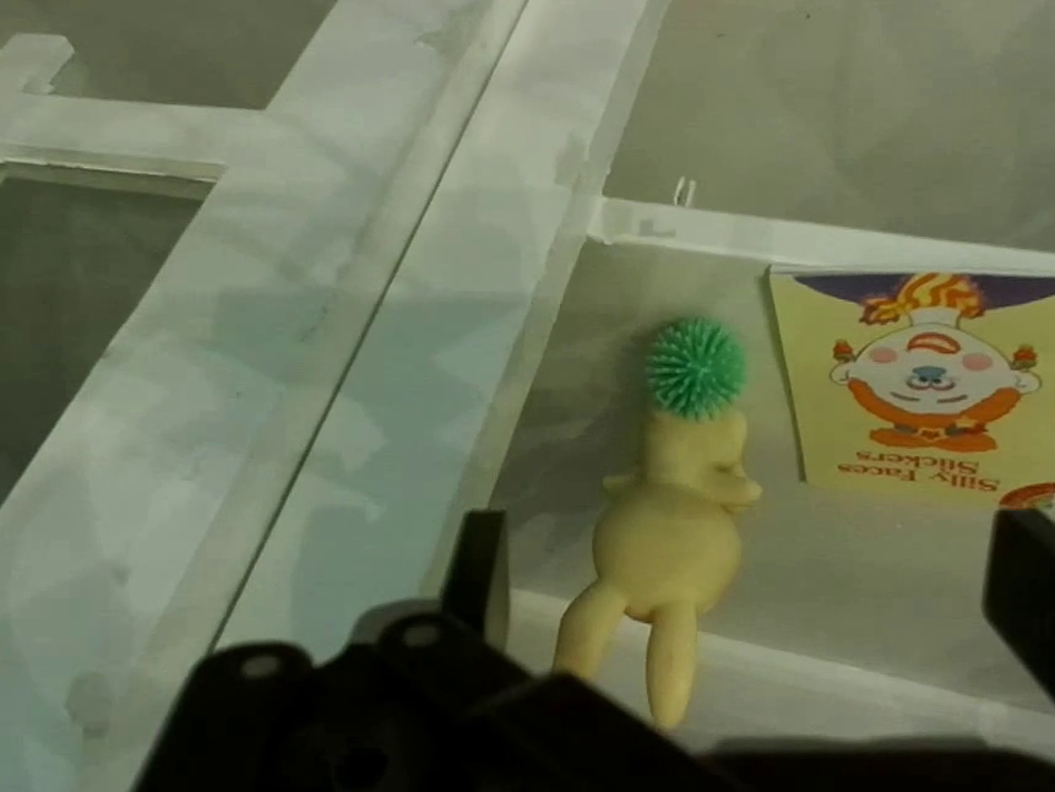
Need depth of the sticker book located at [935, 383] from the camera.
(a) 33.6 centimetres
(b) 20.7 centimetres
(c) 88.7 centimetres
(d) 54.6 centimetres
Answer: (a)
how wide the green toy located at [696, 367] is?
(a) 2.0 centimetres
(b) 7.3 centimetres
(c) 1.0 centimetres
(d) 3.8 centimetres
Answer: (d)
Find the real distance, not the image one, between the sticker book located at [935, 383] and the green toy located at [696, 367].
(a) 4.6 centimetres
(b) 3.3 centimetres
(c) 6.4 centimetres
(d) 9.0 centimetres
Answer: (d)
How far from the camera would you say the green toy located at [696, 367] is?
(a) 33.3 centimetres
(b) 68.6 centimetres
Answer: (a)
